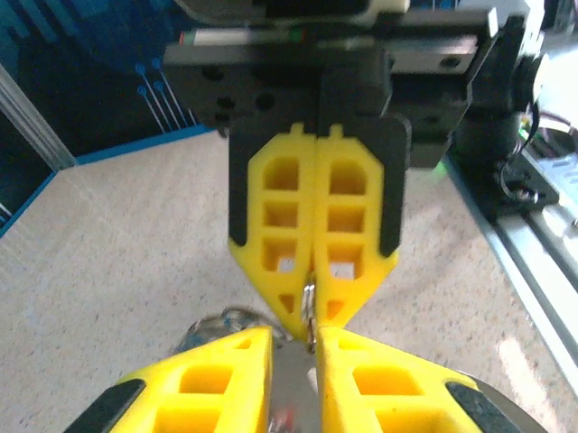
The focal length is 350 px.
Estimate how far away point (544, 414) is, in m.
0.222
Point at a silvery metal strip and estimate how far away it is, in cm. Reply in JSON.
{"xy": [16, 105], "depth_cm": 68.6}
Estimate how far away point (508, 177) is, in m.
0.365
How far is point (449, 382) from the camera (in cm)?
6.4
